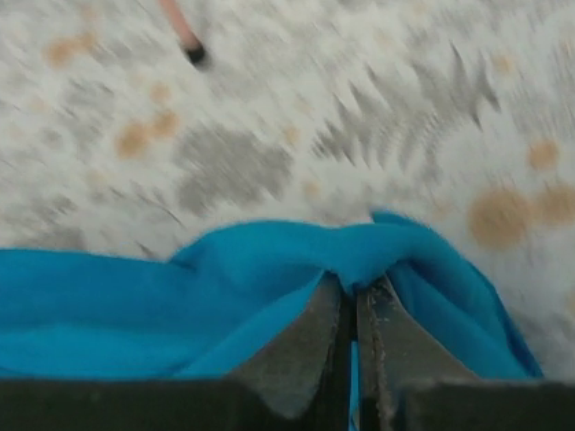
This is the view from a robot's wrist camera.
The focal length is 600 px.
The estimated depth of the spot at x=217, y=2 from the camera is 23.7 inches.
A string stretched from the spot at x=40, y=132 to the spot at x=165, y=137 would measure 6.9 inches.
The depth of the spot at x=165, y=137 exceeds that of the spot at x=452, y=91 by 5.2 inches.
Subtracting the depth of the spot at x=139, y=203 from that of the spot at x=40, y=132 gives 3.9 inches.
The segment joining the spot at x=452, y=91 and the spot at x=217, y=2 has a length of 10.9 inches.
Between the spot at x=567, y=179 and the spot at x=367, y=190, the lens is nearest to the spot at x=567, y=179.
